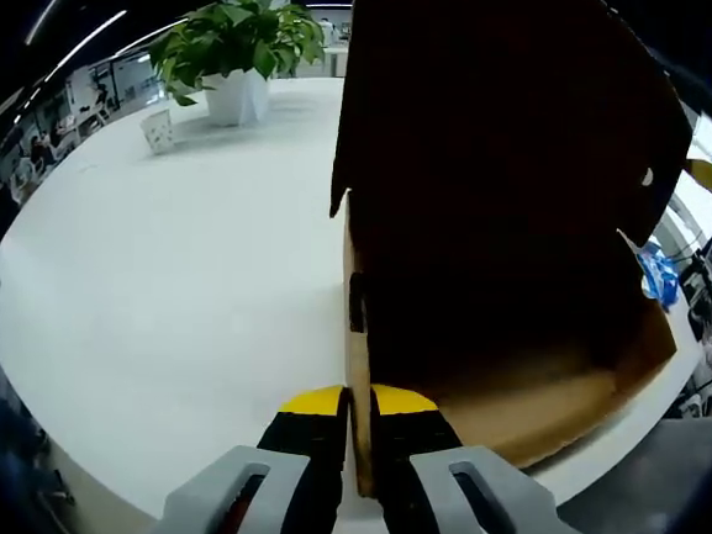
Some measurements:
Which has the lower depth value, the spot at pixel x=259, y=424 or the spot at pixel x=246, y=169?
the spot at pixel x=259, y=424
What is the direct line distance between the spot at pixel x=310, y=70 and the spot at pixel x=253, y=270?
309.3 cm
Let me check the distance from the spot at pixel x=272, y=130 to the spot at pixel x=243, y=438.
48.2 cm
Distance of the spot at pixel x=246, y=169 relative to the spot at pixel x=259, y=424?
32.2 cm
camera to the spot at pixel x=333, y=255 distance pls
23.7 cm
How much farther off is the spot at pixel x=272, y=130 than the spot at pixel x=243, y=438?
29.4 cm
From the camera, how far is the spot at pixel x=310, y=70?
231.6 cm
